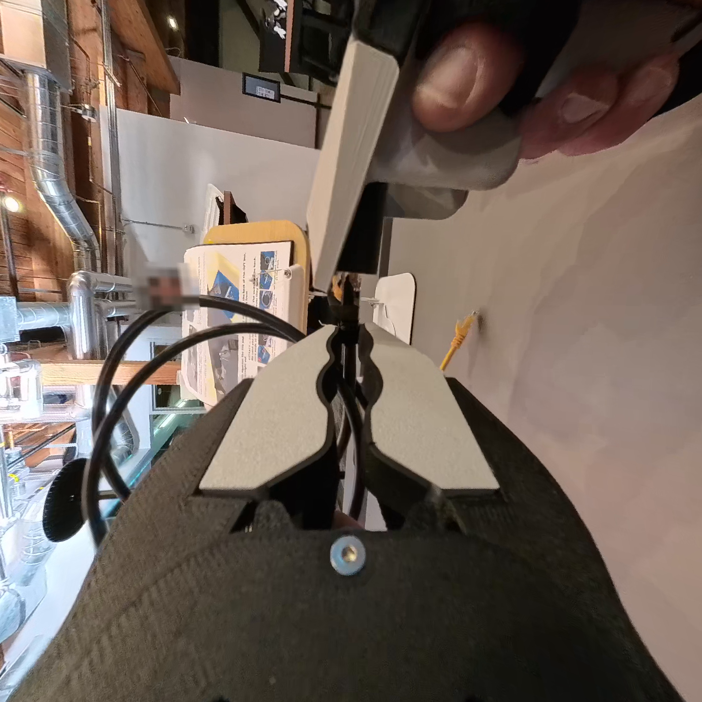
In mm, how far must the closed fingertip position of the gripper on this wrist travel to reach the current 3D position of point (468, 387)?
201

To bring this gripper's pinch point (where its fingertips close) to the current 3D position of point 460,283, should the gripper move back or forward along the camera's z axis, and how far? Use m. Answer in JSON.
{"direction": "forward", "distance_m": 0.175}

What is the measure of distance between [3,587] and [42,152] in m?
3.446

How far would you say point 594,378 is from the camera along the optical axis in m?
0.182

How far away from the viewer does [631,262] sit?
165mm

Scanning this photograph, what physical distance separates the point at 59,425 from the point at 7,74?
3.390 metres

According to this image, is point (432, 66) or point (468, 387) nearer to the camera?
point (432, 66)

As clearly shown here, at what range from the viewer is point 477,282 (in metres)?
0.292

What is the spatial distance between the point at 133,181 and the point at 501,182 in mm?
5292

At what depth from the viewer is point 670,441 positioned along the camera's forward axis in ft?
0.480

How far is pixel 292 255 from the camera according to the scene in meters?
0.413

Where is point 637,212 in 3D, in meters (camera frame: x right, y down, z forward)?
(0.159, -0.076, 0.163)

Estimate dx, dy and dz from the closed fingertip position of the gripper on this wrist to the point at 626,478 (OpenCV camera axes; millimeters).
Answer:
(153, 82, 22)

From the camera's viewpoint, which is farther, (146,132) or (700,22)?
(146,132)

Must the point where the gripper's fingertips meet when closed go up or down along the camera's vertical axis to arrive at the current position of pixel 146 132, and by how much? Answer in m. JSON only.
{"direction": "up", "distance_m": 2.849}

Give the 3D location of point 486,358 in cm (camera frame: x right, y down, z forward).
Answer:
(12.7, 0.7, 27.6)

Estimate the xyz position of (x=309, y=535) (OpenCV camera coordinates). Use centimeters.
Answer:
(-0.7, 3.3, 5.2)

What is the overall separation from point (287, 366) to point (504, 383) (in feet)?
0.717

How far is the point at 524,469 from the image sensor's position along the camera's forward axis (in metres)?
0.066

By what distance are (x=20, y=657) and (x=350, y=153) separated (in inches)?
183.10

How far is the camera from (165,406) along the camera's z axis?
14.138ft

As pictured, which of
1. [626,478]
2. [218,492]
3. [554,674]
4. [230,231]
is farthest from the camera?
[230,231]

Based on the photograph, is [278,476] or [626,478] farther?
[626,478]

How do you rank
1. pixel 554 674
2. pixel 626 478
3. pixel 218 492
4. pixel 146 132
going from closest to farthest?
pixel 554 674, pixel 218 492, pixel 626 478, pixel 146 132

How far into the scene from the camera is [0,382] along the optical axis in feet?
7.213

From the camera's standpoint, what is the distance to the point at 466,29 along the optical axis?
0.075 metres

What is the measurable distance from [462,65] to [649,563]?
0.236 meters
